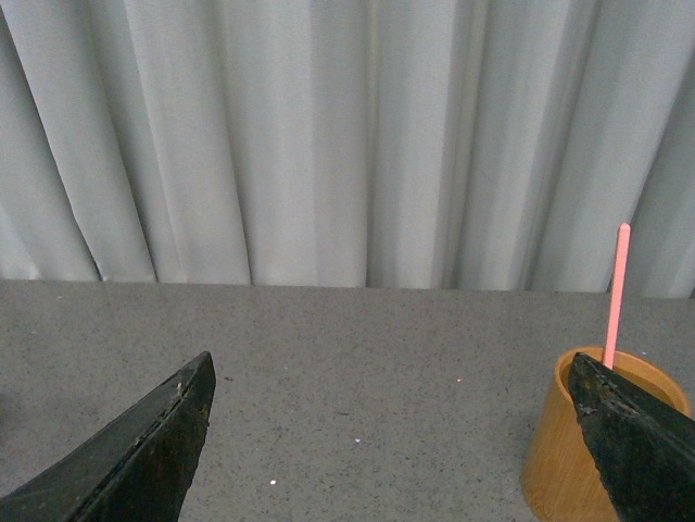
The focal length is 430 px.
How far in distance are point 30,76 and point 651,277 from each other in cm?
84.4

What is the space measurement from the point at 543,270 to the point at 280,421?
1.528 feet

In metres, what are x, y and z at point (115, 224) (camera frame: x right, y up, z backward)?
(-0.318, 0.057, -0.588)

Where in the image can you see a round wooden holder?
[565, 458]

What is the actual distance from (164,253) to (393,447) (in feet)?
1.409

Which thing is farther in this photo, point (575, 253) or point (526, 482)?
point (575, 253)

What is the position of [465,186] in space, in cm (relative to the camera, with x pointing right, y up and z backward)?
(16.2, 11.0, -59.6)

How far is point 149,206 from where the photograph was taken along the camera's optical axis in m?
0.599

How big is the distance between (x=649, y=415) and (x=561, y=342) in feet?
1.655

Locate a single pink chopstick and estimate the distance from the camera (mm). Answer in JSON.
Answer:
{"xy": [616, 295], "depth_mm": 314}

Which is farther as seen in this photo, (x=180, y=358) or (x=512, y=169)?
(x=512, y=169)

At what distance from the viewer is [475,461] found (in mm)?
392

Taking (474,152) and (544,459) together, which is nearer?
(544,459)

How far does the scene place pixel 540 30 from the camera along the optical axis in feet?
1.544

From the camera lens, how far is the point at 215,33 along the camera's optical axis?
48.3 centimetres

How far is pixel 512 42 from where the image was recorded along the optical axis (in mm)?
494

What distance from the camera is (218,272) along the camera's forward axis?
2.067 feet

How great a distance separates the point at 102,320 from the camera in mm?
566

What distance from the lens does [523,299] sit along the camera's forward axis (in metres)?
0.609
